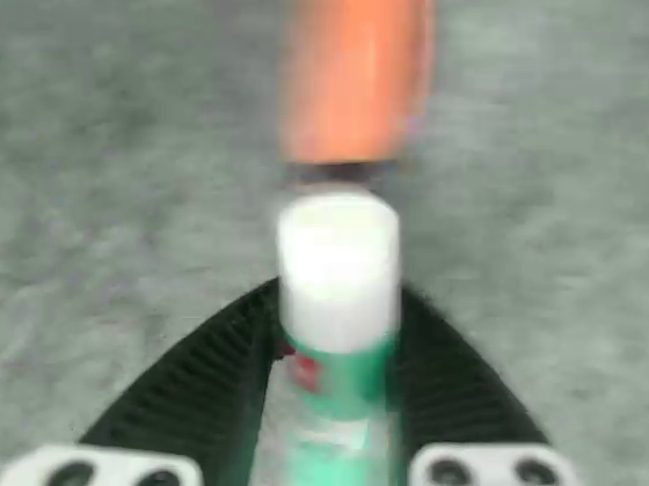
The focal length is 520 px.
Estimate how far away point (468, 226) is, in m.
0.119
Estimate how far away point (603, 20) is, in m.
0.101
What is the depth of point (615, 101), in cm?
10.8
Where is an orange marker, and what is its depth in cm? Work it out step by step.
Position in the image: (362, 52)
Edges: (294, 41), (430, 55)
Size in pixels = sqrt((430 - 294)^2 + (55 - 41)^2) = 137 px
Actual size ≈ 2.7 cm
Distance = focal length * actual size / size in pixels = 520 * 2.7 / 137 = 10.2 cm
